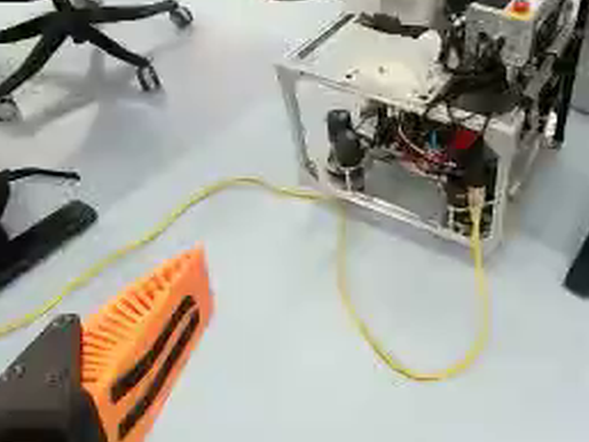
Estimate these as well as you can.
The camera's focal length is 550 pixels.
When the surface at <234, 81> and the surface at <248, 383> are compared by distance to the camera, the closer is the surface at <248, 383>.
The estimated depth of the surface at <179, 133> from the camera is 5.4 ft.
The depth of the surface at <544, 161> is 4.3 ft.
